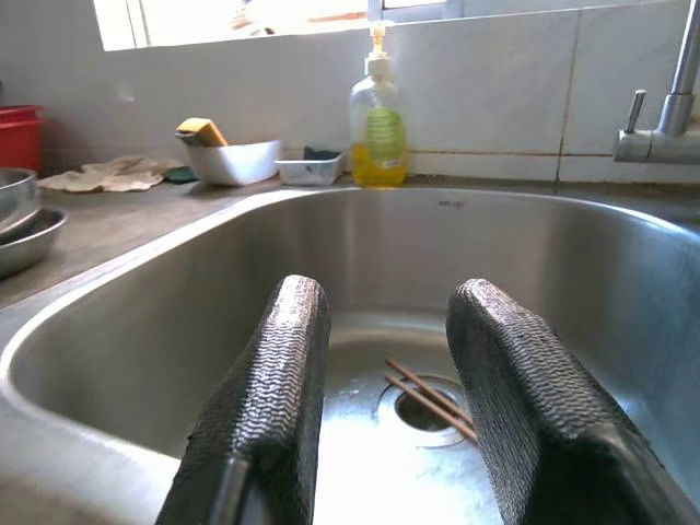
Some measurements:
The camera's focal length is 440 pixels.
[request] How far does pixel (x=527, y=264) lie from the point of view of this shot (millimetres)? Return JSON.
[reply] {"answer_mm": 501}
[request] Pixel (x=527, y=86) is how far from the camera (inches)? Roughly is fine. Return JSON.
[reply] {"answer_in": 20}
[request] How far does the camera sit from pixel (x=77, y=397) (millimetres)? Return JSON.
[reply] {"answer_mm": 286}
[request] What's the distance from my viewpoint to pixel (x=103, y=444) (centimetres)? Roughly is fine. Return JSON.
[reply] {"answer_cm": 17}
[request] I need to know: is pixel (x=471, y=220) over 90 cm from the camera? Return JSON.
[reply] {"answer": false}
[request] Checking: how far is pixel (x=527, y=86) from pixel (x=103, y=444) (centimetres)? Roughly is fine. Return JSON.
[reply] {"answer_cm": 53}
